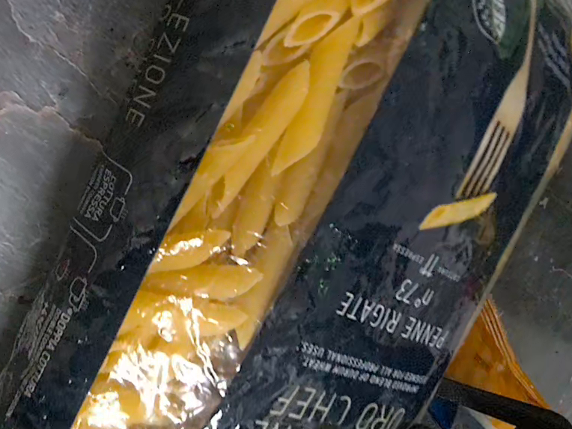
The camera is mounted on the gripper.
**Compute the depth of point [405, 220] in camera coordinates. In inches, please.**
Roughly 6.9 in.

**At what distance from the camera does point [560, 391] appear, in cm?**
Point [560, 391] sits about 60.2 cm away.

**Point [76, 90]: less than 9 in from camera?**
Yes

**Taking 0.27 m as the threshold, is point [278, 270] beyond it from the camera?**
No

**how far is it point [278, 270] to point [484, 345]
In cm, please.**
That's roughly 24.9 cm.

